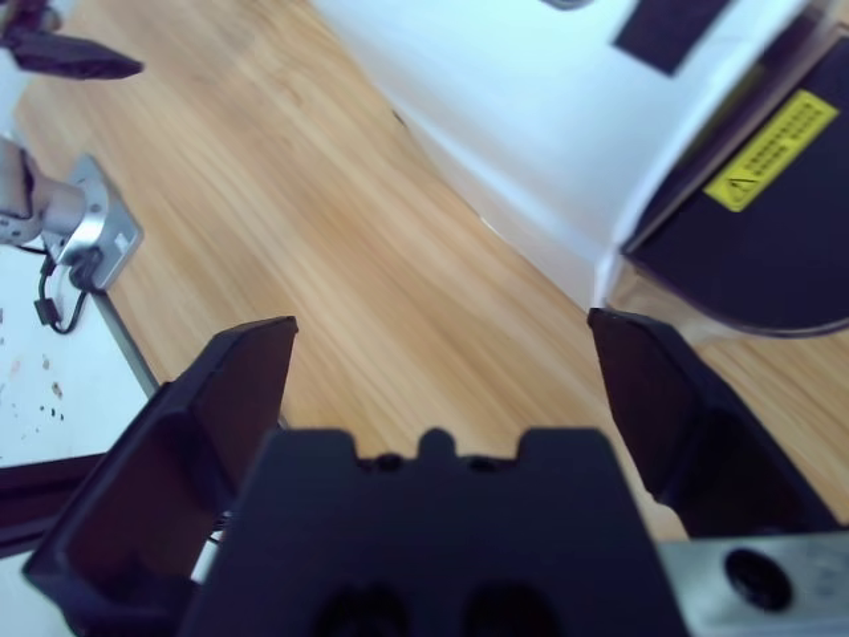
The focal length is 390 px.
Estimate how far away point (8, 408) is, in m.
0.571
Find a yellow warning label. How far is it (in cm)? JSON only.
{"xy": [771, 155], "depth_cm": 12.8}
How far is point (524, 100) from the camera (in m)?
0.128
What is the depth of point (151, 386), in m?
0.459
